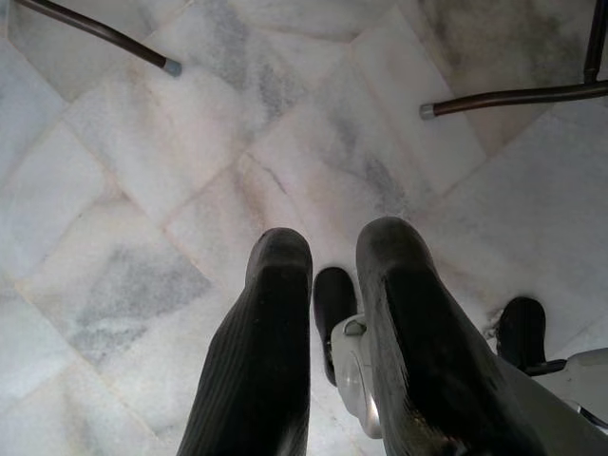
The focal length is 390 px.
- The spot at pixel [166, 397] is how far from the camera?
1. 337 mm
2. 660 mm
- 2.
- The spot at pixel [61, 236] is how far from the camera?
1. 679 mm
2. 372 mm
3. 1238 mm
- 1.
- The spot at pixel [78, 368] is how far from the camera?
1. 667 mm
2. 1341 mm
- 1.
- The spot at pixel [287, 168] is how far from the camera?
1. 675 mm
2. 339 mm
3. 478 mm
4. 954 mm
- 1.
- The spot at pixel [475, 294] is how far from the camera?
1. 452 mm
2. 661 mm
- 2.
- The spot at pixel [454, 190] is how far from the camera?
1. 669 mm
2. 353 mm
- 1.
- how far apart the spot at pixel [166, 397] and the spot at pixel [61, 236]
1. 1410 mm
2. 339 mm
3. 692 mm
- 2.
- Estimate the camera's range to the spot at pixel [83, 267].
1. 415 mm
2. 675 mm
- 2.
